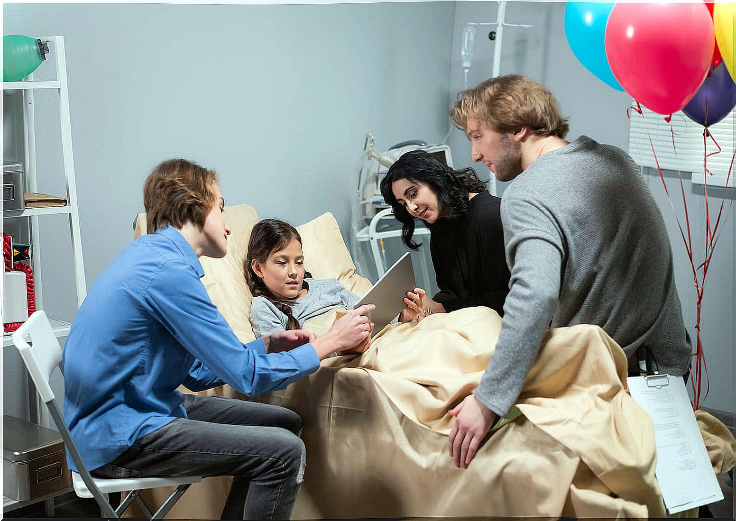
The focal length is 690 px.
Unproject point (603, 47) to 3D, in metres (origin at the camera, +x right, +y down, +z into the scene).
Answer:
(0.61, -0.55, 1.79)

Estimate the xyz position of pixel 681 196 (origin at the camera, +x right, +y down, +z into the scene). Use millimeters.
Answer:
(1266, -258, 2787)

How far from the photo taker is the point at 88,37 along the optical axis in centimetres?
228

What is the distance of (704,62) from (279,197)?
186 centimetres

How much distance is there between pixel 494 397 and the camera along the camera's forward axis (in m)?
1.34

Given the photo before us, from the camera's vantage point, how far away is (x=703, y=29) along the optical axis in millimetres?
1440

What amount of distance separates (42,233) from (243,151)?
2.81 feet

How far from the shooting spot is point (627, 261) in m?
1.47

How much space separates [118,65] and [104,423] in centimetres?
141

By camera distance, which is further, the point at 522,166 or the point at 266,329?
the point at 266,329

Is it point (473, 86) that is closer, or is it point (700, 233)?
point (700, 233)

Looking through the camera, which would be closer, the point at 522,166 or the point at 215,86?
the point at 522,166

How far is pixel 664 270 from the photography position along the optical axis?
4.95 ft

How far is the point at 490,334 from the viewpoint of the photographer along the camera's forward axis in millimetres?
1541

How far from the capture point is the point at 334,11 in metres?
3.08

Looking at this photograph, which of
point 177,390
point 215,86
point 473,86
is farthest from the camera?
point 473,86

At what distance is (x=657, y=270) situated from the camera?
1.49 metres

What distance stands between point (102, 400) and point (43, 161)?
3.66ft

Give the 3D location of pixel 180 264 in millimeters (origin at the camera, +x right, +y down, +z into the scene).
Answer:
(-385, 8, 1422)

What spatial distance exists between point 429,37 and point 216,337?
254cm

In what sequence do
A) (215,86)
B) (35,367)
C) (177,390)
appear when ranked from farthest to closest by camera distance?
(215,86) > (177,390) > (35,367)

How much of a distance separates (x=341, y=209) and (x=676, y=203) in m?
1.45

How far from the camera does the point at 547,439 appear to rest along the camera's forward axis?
133cm
